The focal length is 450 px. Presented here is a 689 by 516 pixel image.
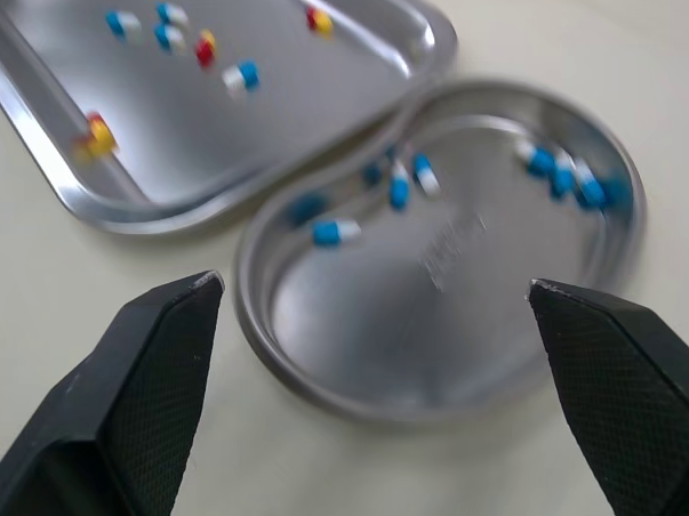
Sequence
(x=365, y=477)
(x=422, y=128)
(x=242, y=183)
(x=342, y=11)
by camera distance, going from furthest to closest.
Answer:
(x=342, y=11) → (x=422, y=128) → (x=242, y=183) → (x=365, y=477)

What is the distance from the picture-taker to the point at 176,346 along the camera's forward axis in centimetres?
7.4

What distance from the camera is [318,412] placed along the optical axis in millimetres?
149

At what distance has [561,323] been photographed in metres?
0.09

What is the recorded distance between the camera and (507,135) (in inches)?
8.67

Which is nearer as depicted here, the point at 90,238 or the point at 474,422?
the point at 474,422

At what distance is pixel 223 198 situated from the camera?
0.568ft

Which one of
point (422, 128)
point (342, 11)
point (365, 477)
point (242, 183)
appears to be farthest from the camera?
point (342, 11)

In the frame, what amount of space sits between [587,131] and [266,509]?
19.7 cm

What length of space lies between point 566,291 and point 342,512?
0.304ft

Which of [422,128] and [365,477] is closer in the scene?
[365,477]

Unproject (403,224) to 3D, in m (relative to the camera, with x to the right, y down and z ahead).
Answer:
(0.025, -0.014, 0.193)

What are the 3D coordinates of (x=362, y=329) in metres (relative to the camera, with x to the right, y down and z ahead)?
(0.007, 0.027, 0.167)

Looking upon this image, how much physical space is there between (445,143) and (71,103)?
20.1 centimetres

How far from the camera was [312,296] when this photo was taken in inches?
6.85

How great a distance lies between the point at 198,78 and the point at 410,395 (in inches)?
8.16

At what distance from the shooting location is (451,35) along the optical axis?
0.23m

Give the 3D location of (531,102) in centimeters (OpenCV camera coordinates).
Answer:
(8.9, -7.4, 21.0)

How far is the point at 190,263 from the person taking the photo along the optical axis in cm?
18.7

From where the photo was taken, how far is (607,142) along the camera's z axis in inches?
7.49

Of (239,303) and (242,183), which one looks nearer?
(239,303)

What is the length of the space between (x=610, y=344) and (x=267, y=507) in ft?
0.34

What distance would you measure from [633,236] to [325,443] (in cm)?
13.6
